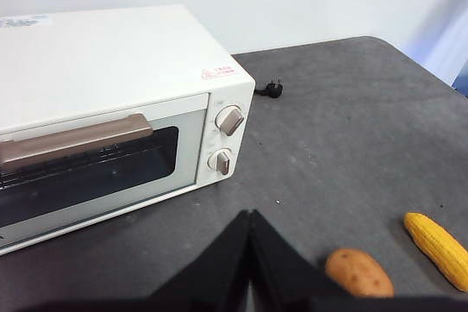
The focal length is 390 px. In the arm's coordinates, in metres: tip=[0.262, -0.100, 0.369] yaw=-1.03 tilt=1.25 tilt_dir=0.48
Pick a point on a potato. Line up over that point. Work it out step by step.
Potato: at (352, 268)
Going straight down, the gripper lands: below the image
Gap right in the image: about 0.179 m
Gap up in the image: about 0.201 m
Image right, in the arm's axes = (cos(yaw), sin(yaw)) = (cos(-1.03), sin(-1.03)) = (0.515, -0.857)
Image up, in the arm's axes = (-sin(yaw), cos(yaw)) = (0.857, 0.515)
Move = gap right * image right + gap up * image up = 0.179 * (0.515, -0.857) + 0.201 * (0.857, 0.515) = (0.264, -0.050) m
New position = tip + move = (0.262, -0.100) + (0.264, -0.050) = (0.526, -0.150) m
Length of the move = sqrt(0.264^2 + (-0.050)^2) = 0.269 m
Lined up already (within 0.02 m)? 0.269 >= 0.02, so no
